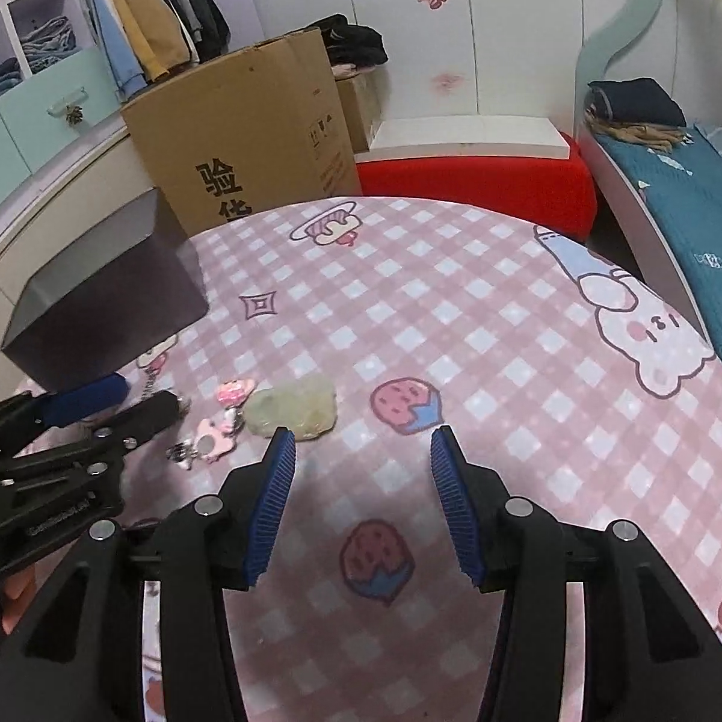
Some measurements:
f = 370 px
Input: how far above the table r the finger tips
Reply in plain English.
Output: To bring its tips level with the table, the hand must descend 1.9 centimetres.
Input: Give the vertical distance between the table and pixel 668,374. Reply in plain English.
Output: Relative to the table, the height of pixel 668,374 is 0.0 centimetres.
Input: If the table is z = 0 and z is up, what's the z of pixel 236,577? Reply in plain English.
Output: Relative to the table, the height of pixel 236,577 is 6.9 centimetres.
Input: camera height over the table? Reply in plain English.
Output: The lens's height over the table is 14.1 centimetres.
